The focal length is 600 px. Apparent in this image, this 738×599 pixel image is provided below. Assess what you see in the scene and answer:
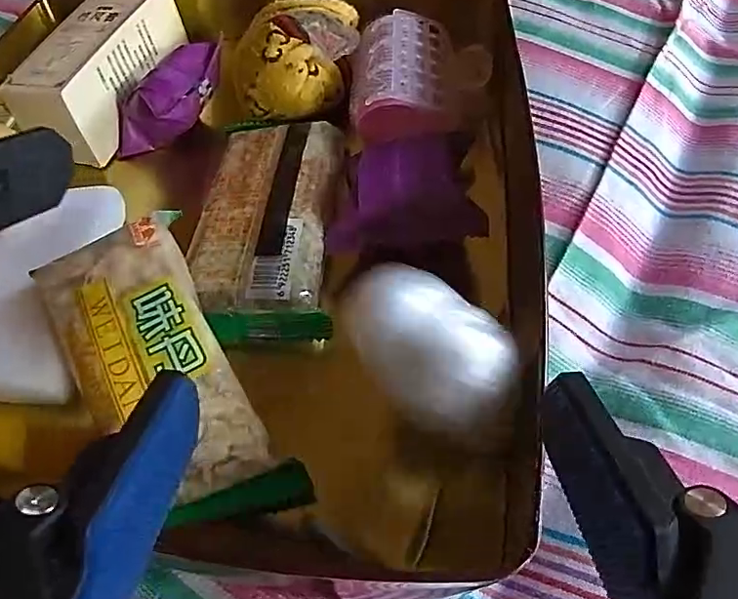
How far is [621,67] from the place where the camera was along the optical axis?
0.281 metres

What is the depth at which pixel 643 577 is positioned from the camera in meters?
0.070

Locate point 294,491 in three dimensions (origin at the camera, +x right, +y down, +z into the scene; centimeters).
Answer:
(-2.2, 5.7, 17.1)

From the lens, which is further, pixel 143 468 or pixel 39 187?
pixel 39 187

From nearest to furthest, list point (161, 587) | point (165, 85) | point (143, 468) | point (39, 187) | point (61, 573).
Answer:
point (61, 573) < point (143, 468) < point (39, 187) < point (161, 587) < point (165, 85)

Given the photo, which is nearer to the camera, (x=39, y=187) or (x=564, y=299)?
(x=39, y=187)

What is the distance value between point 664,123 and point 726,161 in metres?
0.038

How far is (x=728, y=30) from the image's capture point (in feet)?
1.027

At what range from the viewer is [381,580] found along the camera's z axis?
12.5 cm

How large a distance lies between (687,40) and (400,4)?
17.4 cm

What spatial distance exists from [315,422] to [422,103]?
0.428 feet

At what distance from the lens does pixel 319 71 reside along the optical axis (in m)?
0.250

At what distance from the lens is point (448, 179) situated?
209 mm

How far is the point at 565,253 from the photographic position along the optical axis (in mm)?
223

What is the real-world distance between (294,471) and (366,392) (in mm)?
45

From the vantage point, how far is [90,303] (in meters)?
0.182

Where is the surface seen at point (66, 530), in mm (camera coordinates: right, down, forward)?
(-41, 33, 72)

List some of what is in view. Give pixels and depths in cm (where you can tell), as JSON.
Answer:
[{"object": "gold tray", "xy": [523, 220]}, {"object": "white plastic wad", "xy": [432, 362], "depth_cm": 15.6}]
